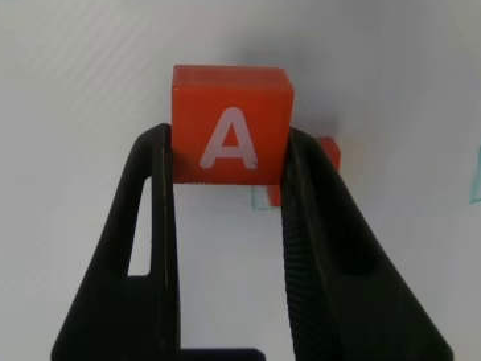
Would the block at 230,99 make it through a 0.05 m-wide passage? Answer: yes
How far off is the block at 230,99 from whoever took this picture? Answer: Close to 114 mm.
